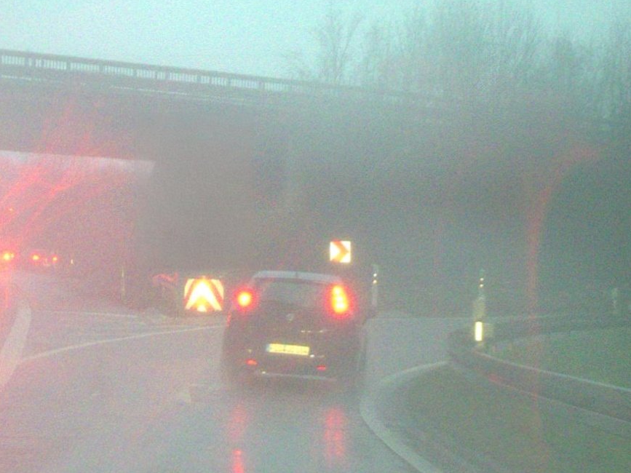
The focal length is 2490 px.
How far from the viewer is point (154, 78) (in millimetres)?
75007

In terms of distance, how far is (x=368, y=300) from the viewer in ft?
196

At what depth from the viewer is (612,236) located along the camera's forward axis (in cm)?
1300

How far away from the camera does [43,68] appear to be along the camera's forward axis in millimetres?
74739

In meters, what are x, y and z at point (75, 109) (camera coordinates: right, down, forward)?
(-7.22, -3.80, 74.94)

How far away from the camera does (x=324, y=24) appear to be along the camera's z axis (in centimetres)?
7503

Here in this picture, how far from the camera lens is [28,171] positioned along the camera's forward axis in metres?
74.7

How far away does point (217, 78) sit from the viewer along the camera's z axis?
75164 millimetres

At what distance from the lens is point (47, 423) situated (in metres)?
51.3

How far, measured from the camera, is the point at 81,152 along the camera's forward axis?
74908 millimetres
